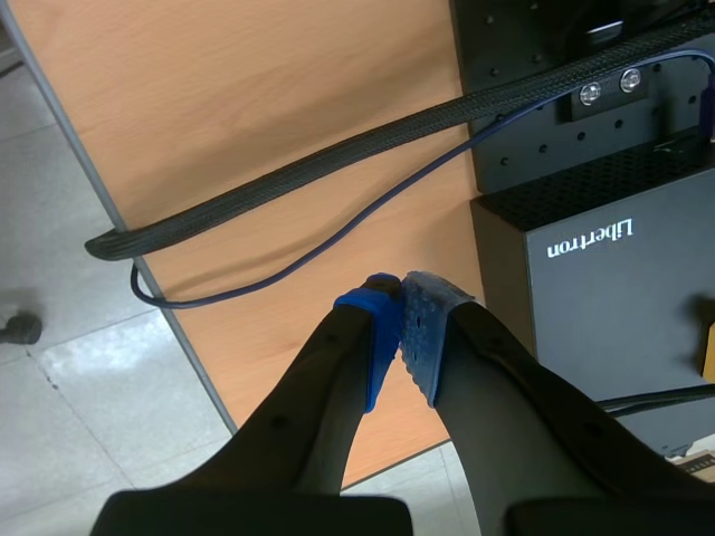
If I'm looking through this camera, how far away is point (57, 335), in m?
About 1.04 metres.
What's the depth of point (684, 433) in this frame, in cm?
About 37 centimetres.
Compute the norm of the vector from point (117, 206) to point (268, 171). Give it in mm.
About 97 millimetres.
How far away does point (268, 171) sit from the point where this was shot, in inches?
About 11 inches.
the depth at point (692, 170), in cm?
About 27 centimetres.
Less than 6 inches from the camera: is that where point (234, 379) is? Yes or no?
No.
